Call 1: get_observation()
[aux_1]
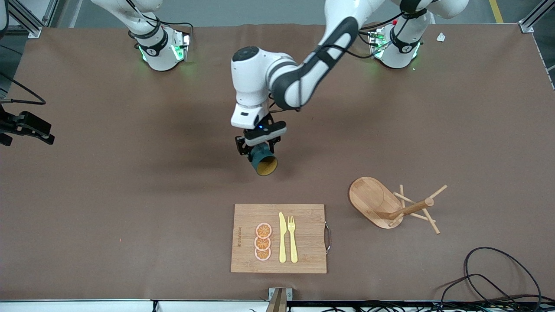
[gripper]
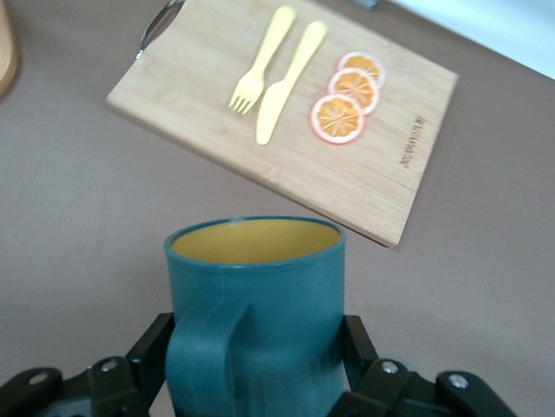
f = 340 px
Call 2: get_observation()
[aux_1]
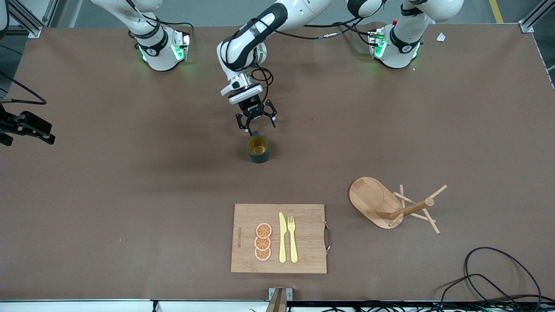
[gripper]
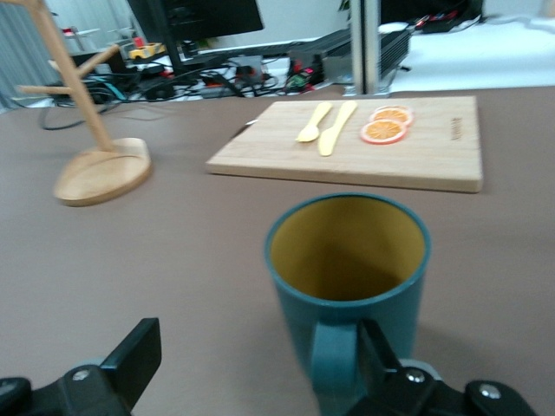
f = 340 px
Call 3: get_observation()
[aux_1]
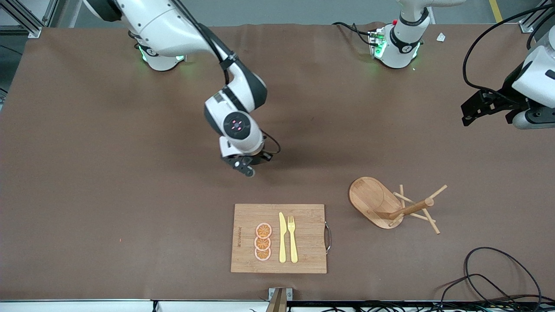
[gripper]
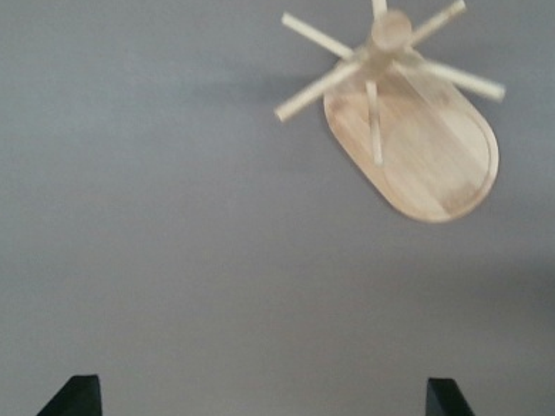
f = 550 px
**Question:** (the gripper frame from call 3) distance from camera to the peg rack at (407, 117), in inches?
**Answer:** 23.6 inches

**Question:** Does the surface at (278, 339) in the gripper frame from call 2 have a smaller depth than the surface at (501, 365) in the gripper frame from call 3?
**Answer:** yes

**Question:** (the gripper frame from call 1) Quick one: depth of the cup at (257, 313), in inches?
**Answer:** 4.6 inches

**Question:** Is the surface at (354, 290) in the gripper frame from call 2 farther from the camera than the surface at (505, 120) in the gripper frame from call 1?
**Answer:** no

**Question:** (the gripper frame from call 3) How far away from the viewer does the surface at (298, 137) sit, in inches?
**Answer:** 24.6 inches

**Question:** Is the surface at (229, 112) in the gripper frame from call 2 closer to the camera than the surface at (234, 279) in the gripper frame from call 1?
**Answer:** no

